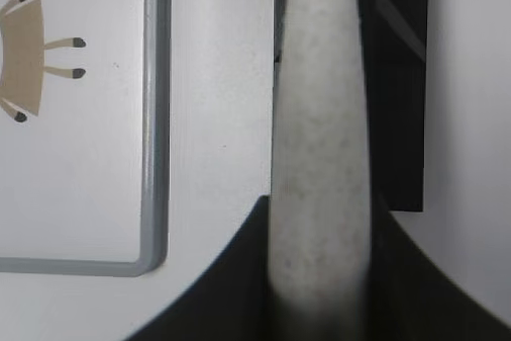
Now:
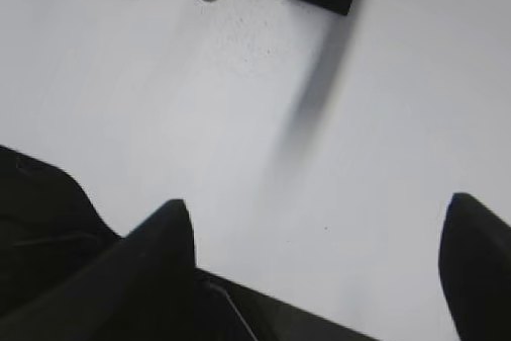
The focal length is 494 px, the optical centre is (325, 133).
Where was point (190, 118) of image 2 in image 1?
out of view
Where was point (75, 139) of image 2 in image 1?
out of view
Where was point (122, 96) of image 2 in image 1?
out of view
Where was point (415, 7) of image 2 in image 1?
[505, 172]
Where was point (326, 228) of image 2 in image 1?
out of view
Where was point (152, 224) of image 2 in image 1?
on the gripper
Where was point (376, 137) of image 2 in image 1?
out of view
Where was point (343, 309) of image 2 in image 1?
out of view
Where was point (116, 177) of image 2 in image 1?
out of view
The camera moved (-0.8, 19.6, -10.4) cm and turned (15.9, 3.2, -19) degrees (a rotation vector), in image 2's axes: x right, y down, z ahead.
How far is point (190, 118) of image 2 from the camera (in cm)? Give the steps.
In image 1: out of view, so can't triangulate
Depth: about 31.5 cm
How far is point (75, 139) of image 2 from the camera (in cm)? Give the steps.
In image 1: out of view, so can't triangulate
Depth: about 31.0 cm
